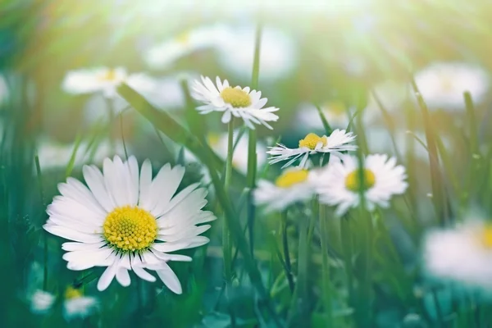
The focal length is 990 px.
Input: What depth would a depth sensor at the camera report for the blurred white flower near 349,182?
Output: Roughly 23.1 cm.
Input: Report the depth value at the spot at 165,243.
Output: Roughly 24.2 cm.
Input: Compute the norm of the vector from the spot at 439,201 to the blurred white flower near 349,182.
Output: Roughly 3.2 cm.
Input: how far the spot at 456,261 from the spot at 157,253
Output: Roughly 7.1 cm.
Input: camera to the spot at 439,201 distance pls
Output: Roughly 25.0 cm.
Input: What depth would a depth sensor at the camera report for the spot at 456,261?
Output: Roughly 21.7 cm.
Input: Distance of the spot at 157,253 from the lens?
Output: Roughly 23.8 cm.
